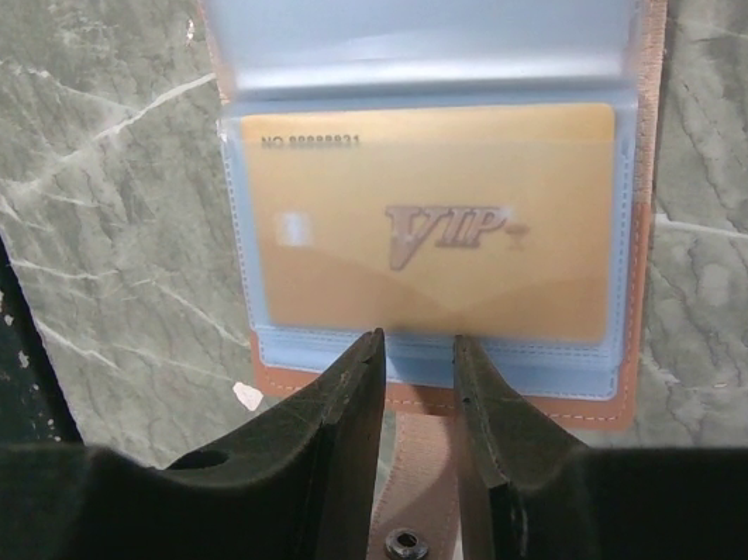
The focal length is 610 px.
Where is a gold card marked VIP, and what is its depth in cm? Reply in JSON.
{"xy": [434, 211], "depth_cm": 14.1}
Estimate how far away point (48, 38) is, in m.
0.165
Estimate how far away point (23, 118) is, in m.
0.176
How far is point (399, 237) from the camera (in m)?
0.144
